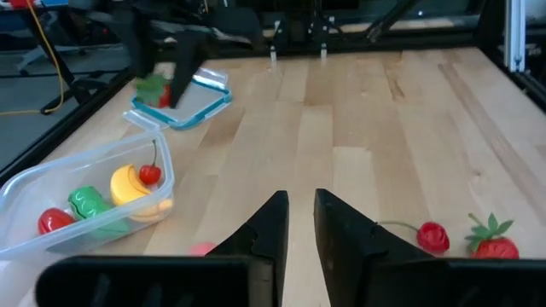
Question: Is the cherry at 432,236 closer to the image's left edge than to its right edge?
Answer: No.

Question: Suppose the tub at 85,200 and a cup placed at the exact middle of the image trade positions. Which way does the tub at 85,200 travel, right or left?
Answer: Right.

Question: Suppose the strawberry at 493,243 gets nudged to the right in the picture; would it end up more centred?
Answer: No.

